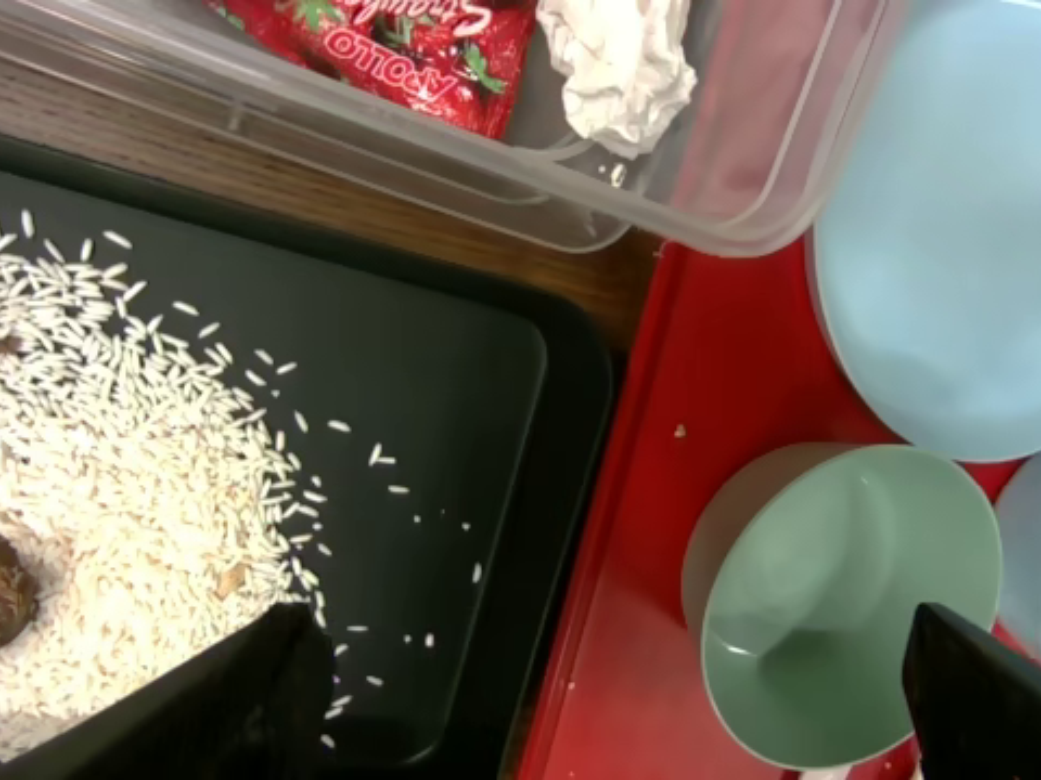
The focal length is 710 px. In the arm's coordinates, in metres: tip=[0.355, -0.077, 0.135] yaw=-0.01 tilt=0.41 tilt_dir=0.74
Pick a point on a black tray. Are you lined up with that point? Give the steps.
Black tray: at (467, 371)
Going straight down, the gripper lands at: (482, 419)
Offset right in the image ≈ -0.005 m
Offset up in the image ≈ 0.016 m
Image right, in the arm's axes = (cos(yaw), sin(yaw)) = (cos(-0.01), sin(-0.01)) = (1.000, -0.010)
Image up, in the arm's axes = (-sin(yaw), cos(yaw)) = (0.010, 1.000)
Move = offset right × image right + offset up × image up = -0.005 × (1.000, -0.010) + 0.016 × (0.010, 1.000) = (-0.005, 0.016) m
New position = tip + move = (0.355, -0.077) + (-0.005, 0.016) = (0.350, -0.061) m
Length of the move = √((-0.005)² + 0.016²) = 0.017 m
Lined up (within 0.02 m)? 0.017 < 0.02, so yes
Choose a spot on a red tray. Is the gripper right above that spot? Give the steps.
Red tray: at (662, 434)
Going straight down, the gripper lands at: (482, 419)
Offset right in the image ≈ 0.062 m
Offset up in the image ≈ -0.009 m
Image right, in the arm's axes = (cos(yaw), sin(yaw)) = (cos(-0.01), sin(-0.01)) = (1.000, -0.010)
Image up, in the arm's axes = (-sin(yaw), cos(yaw)) = (0.010, 1.000)
Move = offset right × image right + offset up × image up = 0.062 × (1.000, -0.010) + (-0.009) × (0.010, 1.000) = (0.062, -0.010) m
New position = tip + move = (0.355, -0.077) + (0.062, -0.010) = (0.417, -0.087) m
Length of the move = √(0.062² + (-0.010)²) = 0.063 m
Lined up (within 0.02 m)? 0.063 ≥ 0.02, so no
